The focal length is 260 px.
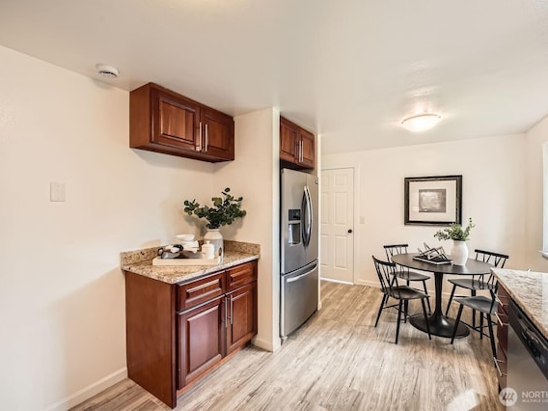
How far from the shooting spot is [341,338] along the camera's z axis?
262 cm

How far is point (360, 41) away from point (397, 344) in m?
2.61

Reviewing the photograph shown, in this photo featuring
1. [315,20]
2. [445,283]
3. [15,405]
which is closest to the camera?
[315,20]

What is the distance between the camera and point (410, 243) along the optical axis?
3.88 meters

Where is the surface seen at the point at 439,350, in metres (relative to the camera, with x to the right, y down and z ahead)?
(1.55, 1.36, 2.35)

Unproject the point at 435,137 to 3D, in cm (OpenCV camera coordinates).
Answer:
(223, -94, 347)

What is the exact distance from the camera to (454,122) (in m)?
2.79

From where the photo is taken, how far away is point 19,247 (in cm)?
157

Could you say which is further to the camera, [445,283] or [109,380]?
[445,283]

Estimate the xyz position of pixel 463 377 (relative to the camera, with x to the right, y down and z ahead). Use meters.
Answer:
(1.49, 1.35, 1.97)

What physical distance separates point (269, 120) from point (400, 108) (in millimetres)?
1246

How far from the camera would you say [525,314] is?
1.21 metres

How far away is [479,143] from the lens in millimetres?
3448

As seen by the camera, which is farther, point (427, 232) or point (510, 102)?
point (427, 232)

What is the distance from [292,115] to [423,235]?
274cm

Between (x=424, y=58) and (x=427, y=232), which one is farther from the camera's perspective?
(x=427, y=232)

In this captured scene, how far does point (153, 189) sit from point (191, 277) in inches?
36.6

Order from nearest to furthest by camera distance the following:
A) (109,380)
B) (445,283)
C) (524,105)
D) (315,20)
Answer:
(315,20) < (109,380) < (524,105) < (445,283)

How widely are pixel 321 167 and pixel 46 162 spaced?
3.77 metres

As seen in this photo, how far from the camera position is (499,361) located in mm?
1725

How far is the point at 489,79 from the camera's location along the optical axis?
5.94ft

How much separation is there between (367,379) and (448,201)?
2818 millimetres

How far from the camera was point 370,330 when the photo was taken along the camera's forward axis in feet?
9.07
